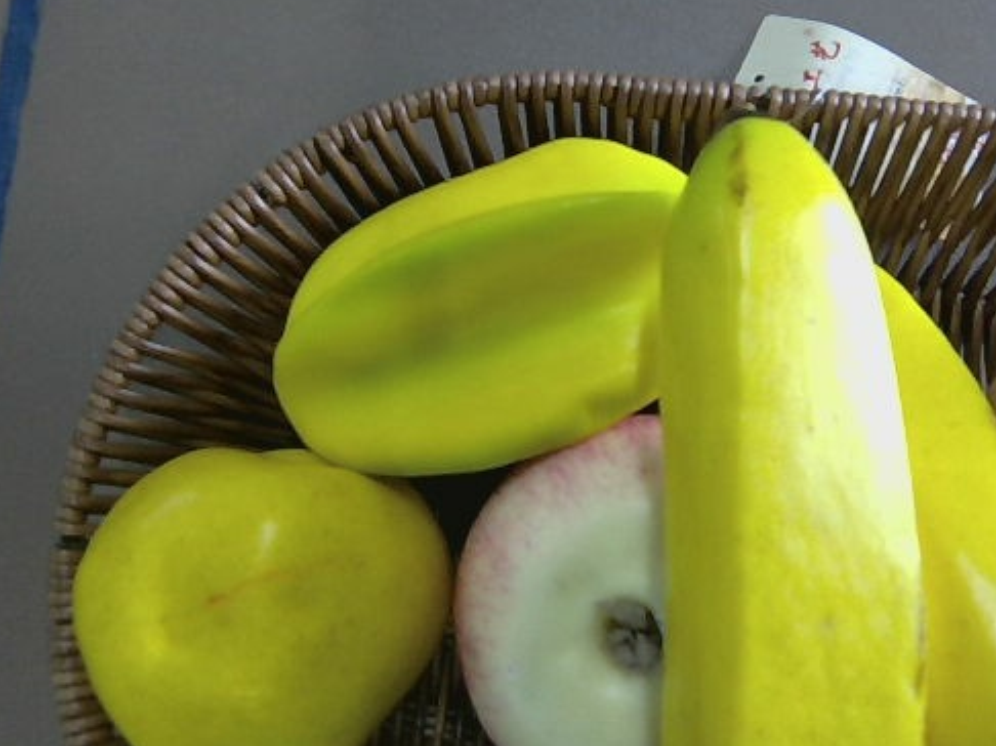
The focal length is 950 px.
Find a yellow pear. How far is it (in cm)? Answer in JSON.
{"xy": [261, 597], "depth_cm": 17.0}
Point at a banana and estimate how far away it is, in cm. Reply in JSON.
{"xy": [794, 679], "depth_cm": 13.4}
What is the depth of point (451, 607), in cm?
20.1
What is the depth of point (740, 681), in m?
0.14
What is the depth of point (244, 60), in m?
0.27
